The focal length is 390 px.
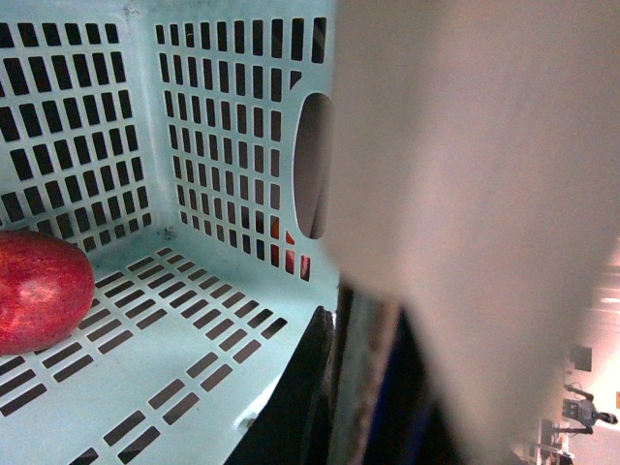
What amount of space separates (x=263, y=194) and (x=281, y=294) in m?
0.083

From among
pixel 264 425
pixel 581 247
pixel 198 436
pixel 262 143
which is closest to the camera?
pixel 264 425

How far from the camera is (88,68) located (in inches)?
10.33

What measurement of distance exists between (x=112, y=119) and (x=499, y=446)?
30.9 cm

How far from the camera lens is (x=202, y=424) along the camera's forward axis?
8.88 inches

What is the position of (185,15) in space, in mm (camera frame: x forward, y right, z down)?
(255, -82, -148)

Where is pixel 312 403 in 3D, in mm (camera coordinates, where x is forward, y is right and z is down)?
(68, 1, 29)

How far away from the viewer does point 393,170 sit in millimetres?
77

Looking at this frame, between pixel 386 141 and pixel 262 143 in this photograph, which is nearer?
pixel 386 141

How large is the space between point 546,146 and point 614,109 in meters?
0.017

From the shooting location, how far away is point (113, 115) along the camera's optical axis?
0.943 feet

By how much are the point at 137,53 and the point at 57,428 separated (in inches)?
9.96

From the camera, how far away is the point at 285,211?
0.921 feet

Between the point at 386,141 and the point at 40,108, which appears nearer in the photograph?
the point at 386,141

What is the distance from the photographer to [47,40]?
0.240 meters

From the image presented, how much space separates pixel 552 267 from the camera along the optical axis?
0.105m

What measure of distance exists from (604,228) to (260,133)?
20.5 centimetres

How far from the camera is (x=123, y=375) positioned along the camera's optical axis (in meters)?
0.245

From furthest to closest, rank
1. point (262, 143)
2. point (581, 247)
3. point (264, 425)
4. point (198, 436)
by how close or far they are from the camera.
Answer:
1. point (262, 143)
2. point (198, 436)
3. point (581, 247)
4. point (264, 425)

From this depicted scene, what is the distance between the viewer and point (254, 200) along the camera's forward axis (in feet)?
0.962

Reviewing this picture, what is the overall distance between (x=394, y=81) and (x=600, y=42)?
0.140 ft

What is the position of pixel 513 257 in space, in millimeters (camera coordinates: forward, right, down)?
(88, 47, 4)

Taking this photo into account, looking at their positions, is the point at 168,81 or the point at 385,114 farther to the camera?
the point at 168,81
